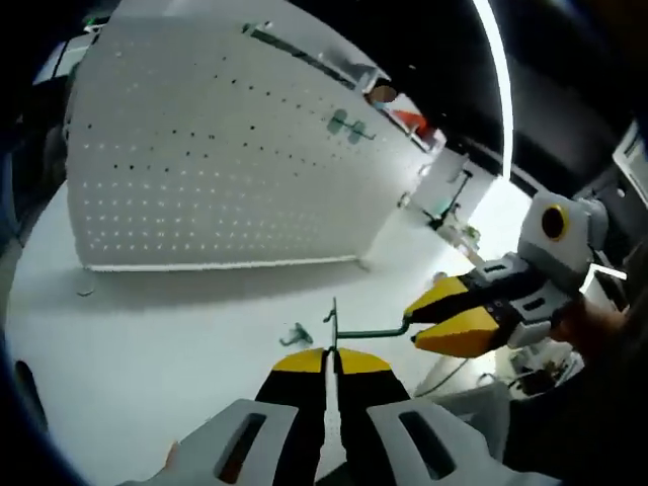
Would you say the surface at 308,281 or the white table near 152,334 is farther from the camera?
The surface at 308,281.

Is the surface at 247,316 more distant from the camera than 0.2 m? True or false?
True.

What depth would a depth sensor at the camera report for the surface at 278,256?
0.453 m.

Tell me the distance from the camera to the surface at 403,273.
0.732 m.

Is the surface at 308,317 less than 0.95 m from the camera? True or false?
True.

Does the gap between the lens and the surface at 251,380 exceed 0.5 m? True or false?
False.

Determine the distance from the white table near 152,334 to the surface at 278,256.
0.301 m.

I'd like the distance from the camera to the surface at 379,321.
0.461 m.

